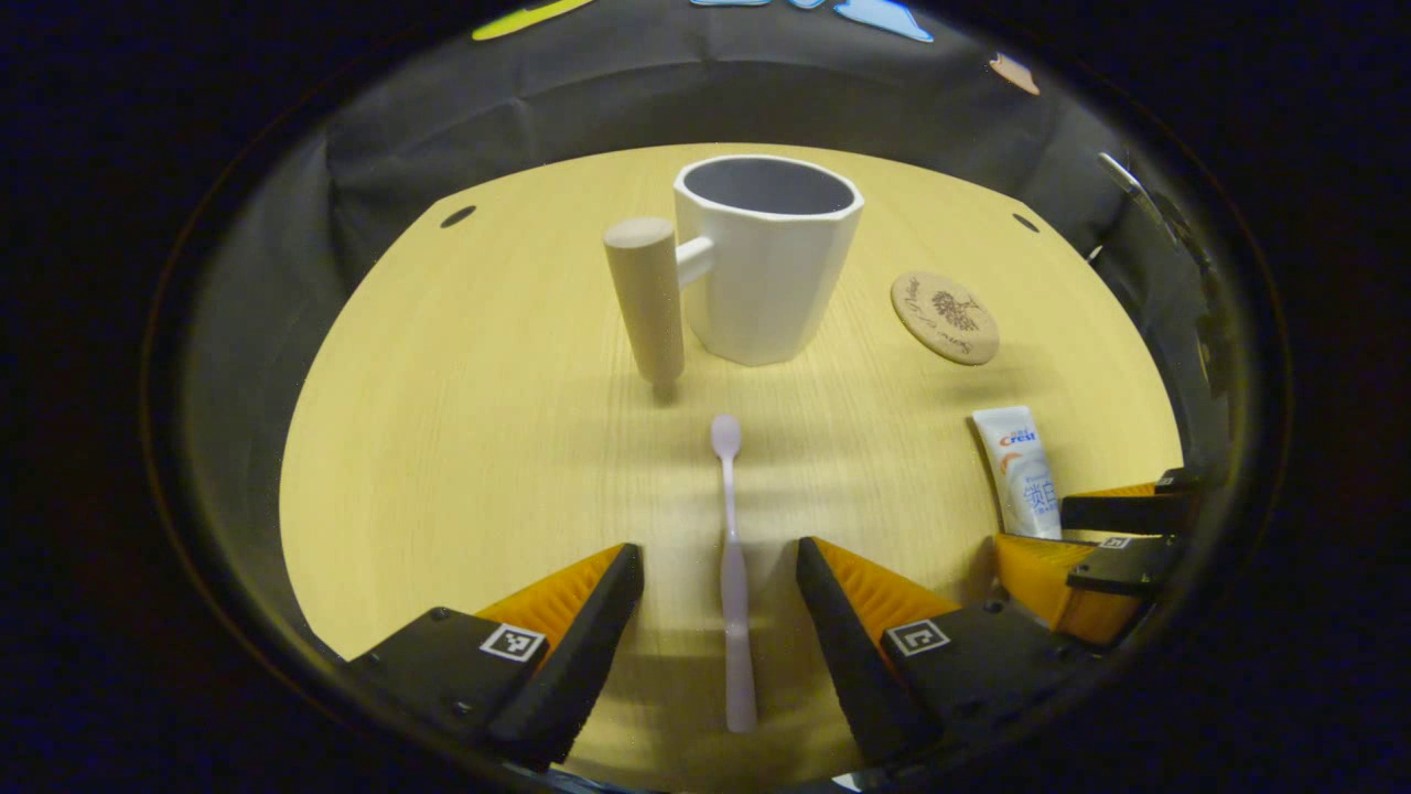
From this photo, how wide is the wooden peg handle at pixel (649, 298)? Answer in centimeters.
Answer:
I'd estimate 2.2 cm.
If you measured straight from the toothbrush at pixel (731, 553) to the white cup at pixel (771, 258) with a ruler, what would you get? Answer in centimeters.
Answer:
~14.7 cm
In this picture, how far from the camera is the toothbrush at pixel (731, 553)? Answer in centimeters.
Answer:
The camera is 15.1 cm from the toothbrush at pixel (731, 553).
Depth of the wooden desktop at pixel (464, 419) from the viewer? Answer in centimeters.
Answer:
19.7 cm from the camera.
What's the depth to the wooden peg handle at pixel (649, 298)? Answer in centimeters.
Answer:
Somewhere near 12.1 cm.
